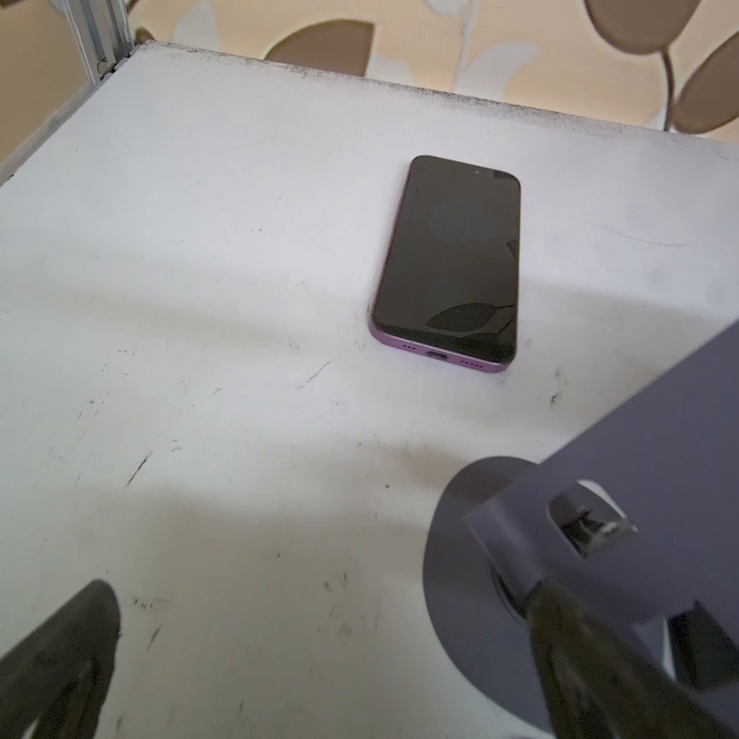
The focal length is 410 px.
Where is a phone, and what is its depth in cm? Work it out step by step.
Pixel: (444, 306)
Opposite edges: (389, 245), (518, 277)
Size in the image = sqrt((518 - 389)^2 + (277 - 245)^2) = 133 px
Actual size: about 7.0 cm
Depth = focal length * actual size / size in the image = 410 * 7.0 / 133 = 21.6 cm
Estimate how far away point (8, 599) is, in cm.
13.4
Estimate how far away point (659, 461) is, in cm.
8.8
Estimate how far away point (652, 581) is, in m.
0.090
